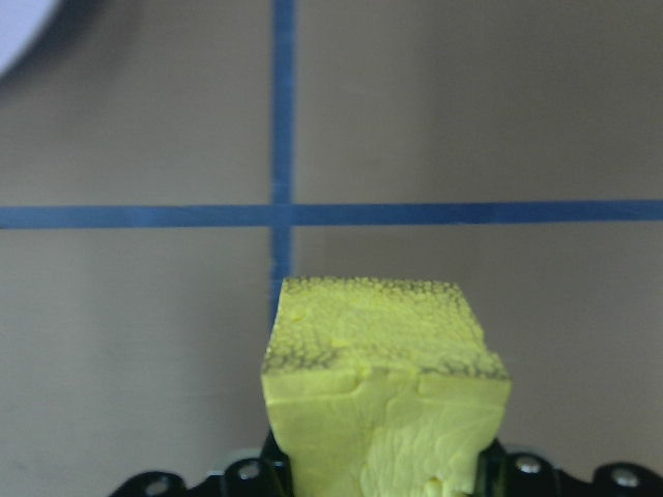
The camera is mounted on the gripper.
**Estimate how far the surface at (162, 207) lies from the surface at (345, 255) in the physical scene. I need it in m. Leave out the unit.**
0.084

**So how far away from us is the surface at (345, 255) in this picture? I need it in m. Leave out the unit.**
0.220

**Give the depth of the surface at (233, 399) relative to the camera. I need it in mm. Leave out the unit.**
230

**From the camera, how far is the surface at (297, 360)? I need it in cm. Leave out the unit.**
10.8

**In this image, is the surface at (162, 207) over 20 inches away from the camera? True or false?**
False.

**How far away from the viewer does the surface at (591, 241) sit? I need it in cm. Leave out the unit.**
22.6

